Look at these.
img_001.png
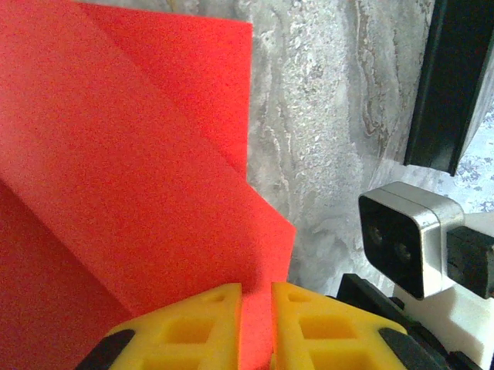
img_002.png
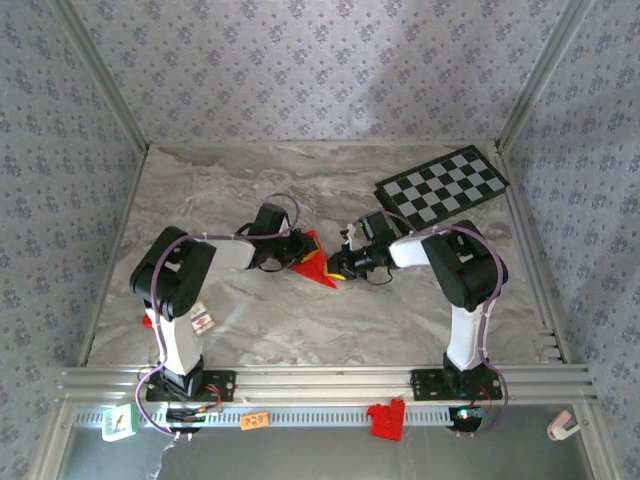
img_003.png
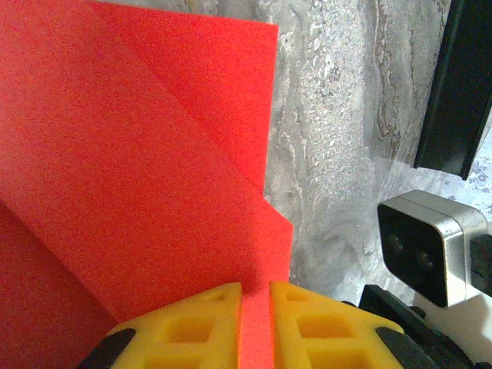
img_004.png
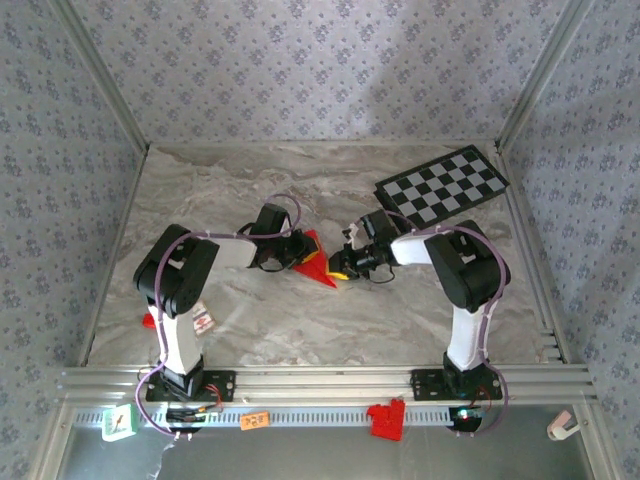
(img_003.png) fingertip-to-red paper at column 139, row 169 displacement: left 0.9in; up 1.9in; back 0.5in
